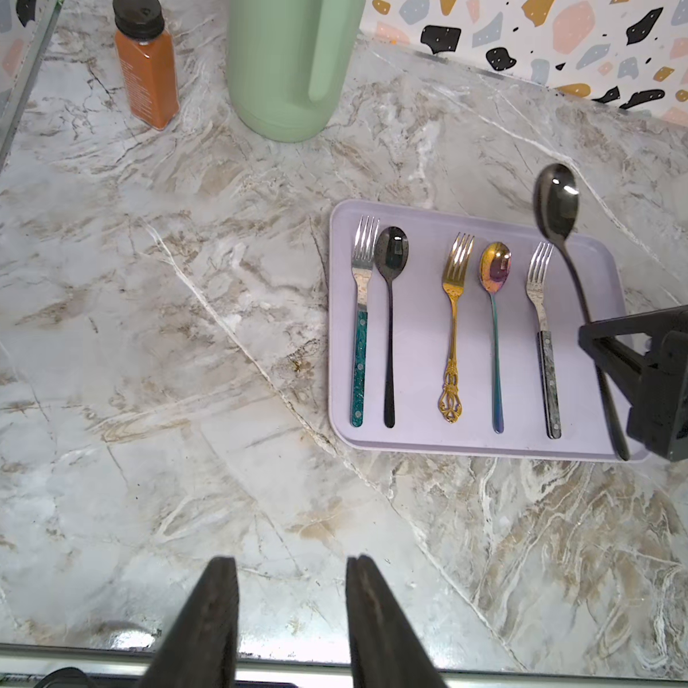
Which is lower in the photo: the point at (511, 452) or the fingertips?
the fingertips
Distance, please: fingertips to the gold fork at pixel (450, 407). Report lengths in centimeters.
~34.6 cm
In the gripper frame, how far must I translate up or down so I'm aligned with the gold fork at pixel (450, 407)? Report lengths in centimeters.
14.0 cm down
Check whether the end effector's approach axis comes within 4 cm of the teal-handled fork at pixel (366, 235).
no
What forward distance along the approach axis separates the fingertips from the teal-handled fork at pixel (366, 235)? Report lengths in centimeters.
~38.7 cm
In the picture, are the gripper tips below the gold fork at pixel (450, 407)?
yes
